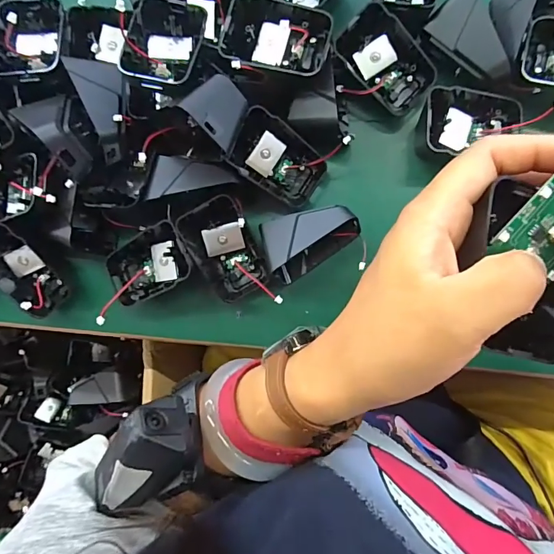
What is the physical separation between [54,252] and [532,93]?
369mm

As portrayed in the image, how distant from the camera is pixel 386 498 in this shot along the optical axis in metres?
0.181

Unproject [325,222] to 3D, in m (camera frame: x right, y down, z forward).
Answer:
(0.032, -0.036, 0.274)

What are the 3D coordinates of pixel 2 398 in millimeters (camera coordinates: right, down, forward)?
(-320, 141, 520)

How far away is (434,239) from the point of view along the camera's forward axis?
15.4 cm

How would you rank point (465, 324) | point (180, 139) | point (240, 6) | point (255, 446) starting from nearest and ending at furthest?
point (465, 324) → point (255, 446) → point (240, 6) → point (180, 139)

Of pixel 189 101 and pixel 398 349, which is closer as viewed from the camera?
pixel 398 349

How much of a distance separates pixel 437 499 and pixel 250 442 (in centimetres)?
9.1

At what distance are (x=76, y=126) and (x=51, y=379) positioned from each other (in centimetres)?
31.9

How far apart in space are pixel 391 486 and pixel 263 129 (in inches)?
9.09

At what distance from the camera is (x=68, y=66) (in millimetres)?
278

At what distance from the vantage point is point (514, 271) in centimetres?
13.7

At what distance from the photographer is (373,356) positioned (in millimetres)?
155

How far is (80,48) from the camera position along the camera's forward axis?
31.0 centimetres

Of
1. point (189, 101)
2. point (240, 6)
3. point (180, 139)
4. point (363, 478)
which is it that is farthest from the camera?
point (180, 139)

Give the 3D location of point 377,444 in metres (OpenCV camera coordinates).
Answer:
(0.052, 0.086, 0.217)

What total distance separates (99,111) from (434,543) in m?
0.298

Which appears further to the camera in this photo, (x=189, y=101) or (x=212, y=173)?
(x=212, y=173)

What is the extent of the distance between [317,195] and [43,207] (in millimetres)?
189

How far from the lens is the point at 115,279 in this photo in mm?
318

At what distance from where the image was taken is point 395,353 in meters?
0.149

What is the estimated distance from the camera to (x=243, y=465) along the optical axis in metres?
0.223

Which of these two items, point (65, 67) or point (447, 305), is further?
point (65, 67)
